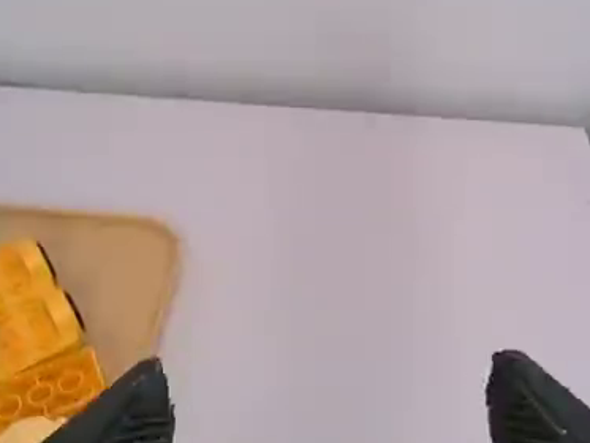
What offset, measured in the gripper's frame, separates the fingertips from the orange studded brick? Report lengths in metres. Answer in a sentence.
The displacement from the fingertips to the orange studded brick in the end-effector frame is 0.158 m left, 0.189 m down and 0.175 m forward.
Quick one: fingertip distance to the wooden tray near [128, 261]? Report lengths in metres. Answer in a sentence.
The distance from the fingertips to the wooden tray is 0.361 m.
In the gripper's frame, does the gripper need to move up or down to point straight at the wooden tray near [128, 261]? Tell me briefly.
You'd move down.
